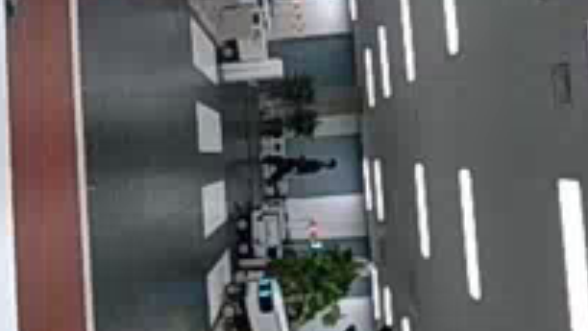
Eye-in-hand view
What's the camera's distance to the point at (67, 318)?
2.92 m
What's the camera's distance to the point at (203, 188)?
6.84 m
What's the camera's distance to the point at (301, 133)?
11.14 m
